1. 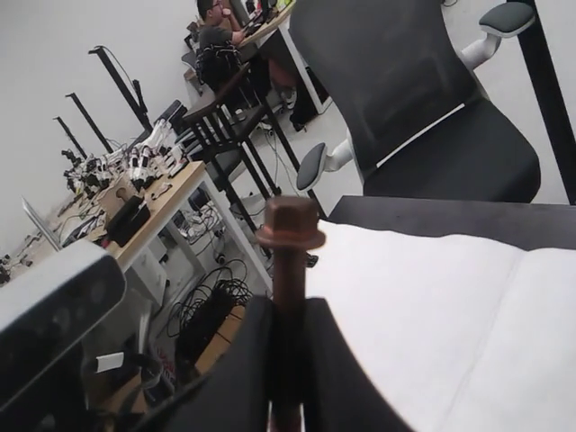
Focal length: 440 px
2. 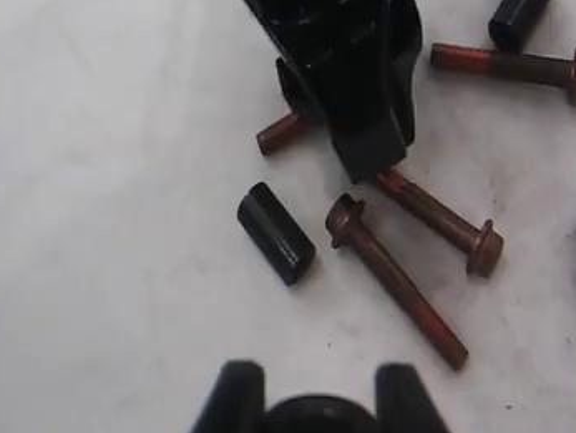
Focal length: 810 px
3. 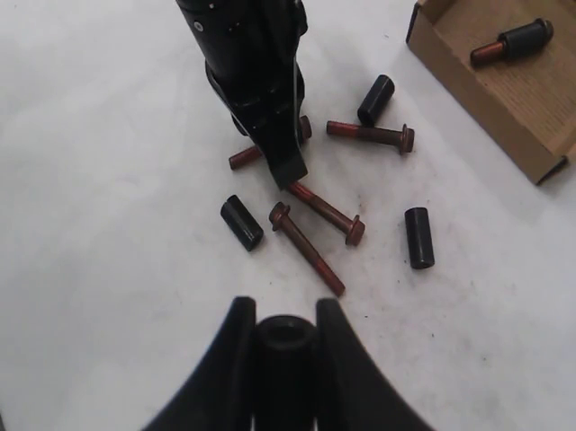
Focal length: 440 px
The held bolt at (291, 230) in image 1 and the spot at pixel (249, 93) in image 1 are 9 feet apart.
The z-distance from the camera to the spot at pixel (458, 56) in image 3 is 1 foot.
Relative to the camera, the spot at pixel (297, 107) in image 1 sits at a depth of 12 feet.
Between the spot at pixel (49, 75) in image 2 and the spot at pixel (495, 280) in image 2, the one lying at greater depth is the spot at pixel (49, 75) in image 2.
